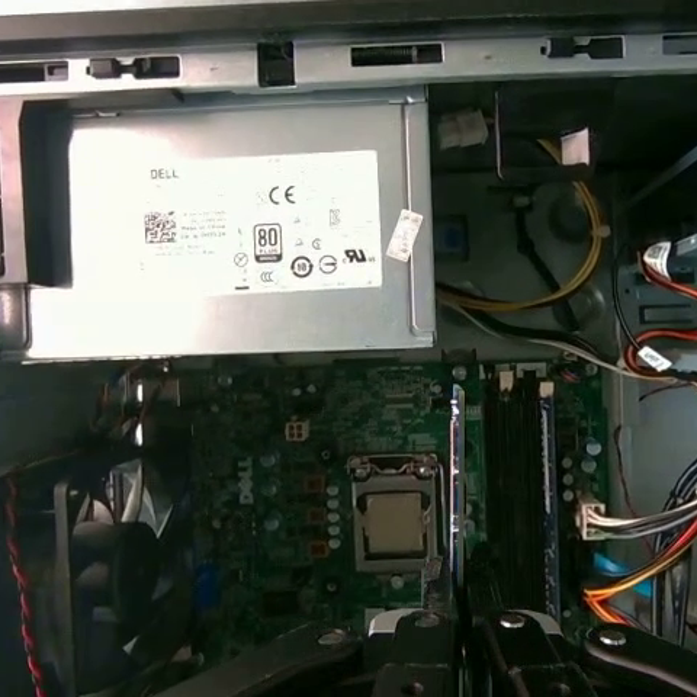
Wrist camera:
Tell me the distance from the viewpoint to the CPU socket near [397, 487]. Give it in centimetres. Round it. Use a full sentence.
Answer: The CPU socket near [397, 487] appears at a camera distance of 32 centimetres.
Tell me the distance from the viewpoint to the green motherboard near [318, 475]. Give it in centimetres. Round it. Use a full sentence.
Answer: The green motherboard near [318, 475] appears at a camera distance of 32 centimetres.
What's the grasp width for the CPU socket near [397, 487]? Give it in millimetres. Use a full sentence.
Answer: A gripper closing on the CPU socket near [397, 487] needs an opening of about 46 millimetres.
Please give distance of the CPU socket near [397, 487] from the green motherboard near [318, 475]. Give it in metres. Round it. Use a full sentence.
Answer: The actual distance between the CPU socket near [397, 487] and the green motherboard near [318, 475] is close to 0.04 metres.
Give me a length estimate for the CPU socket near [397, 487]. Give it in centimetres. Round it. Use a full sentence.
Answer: The true length of the CPU socket near [397, 487], not its pixel size, is 6 centimetres.
